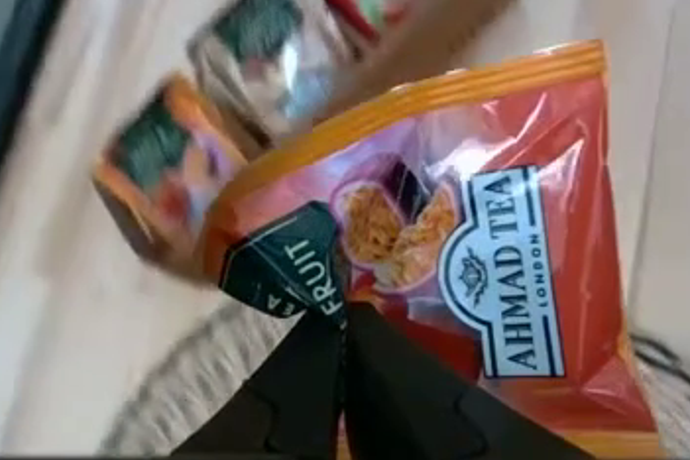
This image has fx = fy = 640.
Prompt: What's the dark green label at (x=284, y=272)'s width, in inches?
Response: The dark green label at (x=284, y=272): about 0.8 inches.

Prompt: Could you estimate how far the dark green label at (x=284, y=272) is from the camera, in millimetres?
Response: The camera is 105 millimetres from the dark green label at (x=284, y=272).

